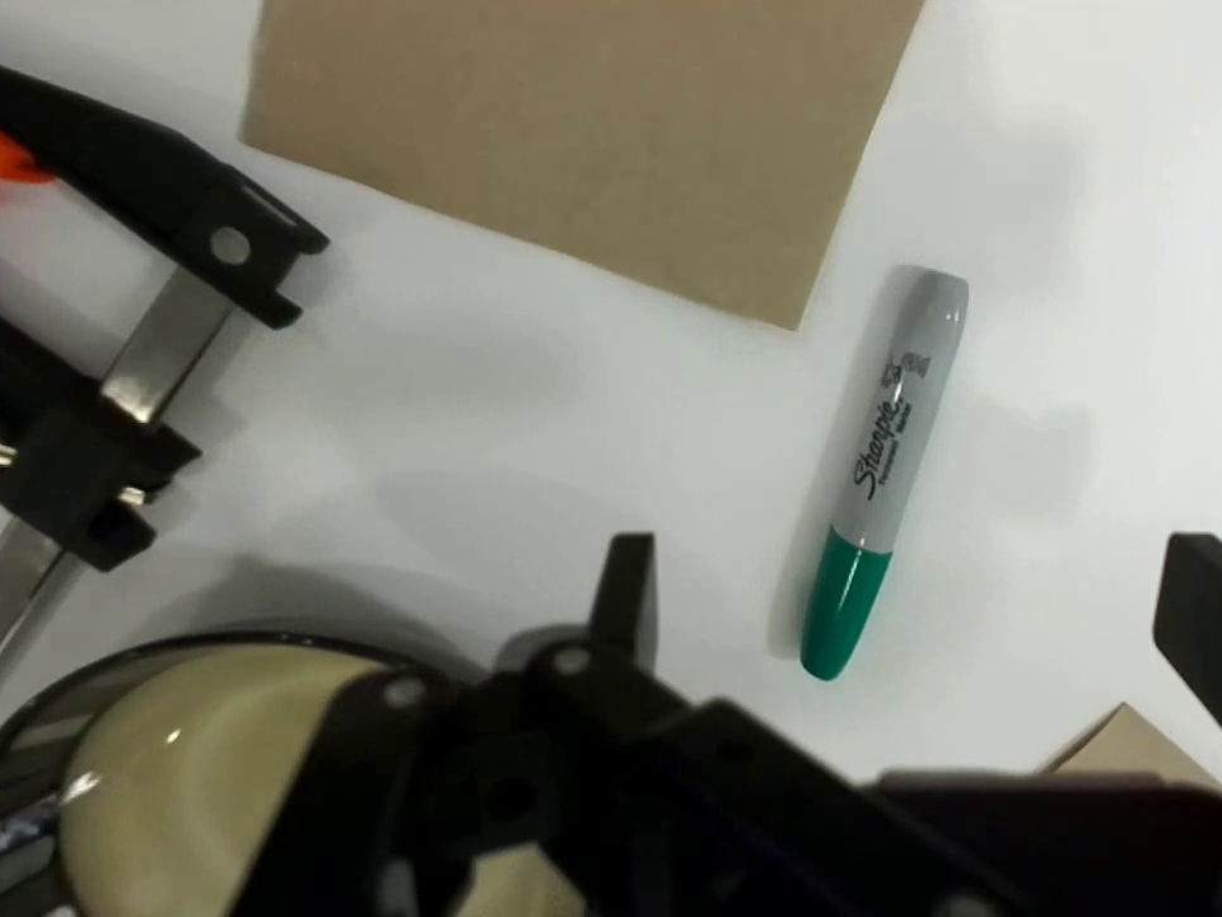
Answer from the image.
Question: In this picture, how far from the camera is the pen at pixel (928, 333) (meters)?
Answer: 0.272 meters

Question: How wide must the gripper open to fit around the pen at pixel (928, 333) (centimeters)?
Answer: 1.9 centimeters

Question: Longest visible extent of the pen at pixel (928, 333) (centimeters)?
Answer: 13.1 centimeters

